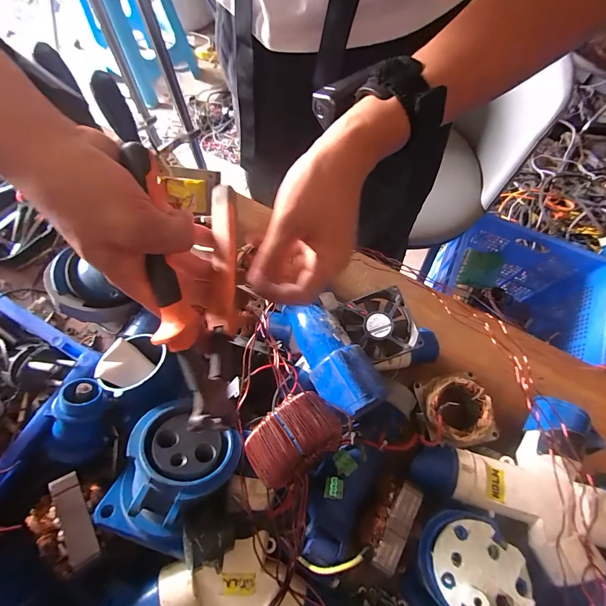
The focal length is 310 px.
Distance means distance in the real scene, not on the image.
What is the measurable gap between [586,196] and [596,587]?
63.73 inches

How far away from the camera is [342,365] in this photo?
11.60 inches

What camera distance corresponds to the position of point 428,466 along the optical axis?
1.099 ft

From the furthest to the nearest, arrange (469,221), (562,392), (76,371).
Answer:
1. (469,221)
2. (562,392)
3. (76,371)

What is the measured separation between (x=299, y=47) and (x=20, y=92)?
33.7 cm

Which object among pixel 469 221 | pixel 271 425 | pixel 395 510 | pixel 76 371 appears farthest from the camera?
pixel 469 221

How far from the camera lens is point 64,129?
169 millimetres

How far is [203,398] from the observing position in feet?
0.674

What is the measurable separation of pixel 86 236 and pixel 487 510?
401 millimetres

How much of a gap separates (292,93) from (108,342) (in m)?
0.417

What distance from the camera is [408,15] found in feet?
1.265

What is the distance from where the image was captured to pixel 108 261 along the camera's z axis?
6.88 inches

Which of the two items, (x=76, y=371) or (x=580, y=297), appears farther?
(x=580, y=297)

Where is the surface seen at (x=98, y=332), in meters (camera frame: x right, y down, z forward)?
(-0.278, 0.041, 0.417)

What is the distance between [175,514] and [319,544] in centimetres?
12.3

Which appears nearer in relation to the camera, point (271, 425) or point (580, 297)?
point (271, 425)

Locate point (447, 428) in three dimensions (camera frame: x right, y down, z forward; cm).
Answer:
(15.9, 13.9, 33.5)

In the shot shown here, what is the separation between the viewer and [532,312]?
105.8cm

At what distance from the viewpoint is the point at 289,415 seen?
250 millimetres

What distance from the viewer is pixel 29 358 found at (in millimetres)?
307

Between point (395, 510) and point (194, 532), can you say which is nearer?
point (194, 532)

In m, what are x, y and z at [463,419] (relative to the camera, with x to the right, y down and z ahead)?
(0.200, 0.145, 0.379)
